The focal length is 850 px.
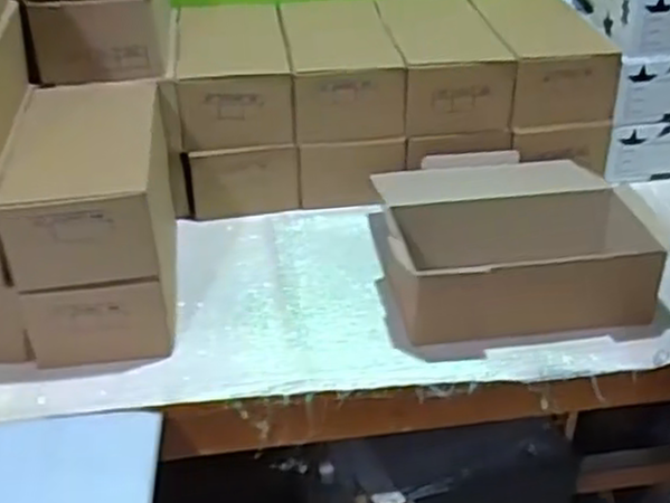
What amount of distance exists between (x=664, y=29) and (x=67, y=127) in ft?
2.494

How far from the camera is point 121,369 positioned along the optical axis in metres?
0.884

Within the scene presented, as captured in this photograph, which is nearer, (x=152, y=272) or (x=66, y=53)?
(x=152, y=272)

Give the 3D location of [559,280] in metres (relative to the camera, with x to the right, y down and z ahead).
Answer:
(0.284, 0.036, 1.063)

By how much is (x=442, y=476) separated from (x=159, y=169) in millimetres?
509

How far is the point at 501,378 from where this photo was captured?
2.899ft

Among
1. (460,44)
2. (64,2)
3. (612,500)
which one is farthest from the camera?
(612,500)

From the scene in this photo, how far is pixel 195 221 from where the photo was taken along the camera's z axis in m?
1.121

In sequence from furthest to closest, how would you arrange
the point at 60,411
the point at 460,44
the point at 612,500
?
the point at 612,500 → the point at 460,44 → the point at 60,411

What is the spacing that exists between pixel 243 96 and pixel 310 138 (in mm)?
103

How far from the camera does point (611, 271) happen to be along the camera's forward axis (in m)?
1.059

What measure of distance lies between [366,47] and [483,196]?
0.246 meters

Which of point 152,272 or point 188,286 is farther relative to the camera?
point 188,286

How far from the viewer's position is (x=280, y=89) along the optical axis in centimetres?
105.2

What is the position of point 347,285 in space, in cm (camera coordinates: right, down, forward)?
(1.5, 4.1, 100.6)

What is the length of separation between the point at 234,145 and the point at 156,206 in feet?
0.413

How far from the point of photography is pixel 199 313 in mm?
966

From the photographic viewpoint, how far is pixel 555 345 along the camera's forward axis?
90.3 cm

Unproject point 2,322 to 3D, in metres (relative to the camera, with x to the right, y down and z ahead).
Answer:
(-0.331, 0.071, 0.848)

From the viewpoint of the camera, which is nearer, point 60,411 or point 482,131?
point 60,411

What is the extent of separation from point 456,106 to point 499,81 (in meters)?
0.062

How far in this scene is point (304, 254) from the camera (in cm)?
106.0

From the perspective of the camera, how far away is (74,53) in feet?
3.275
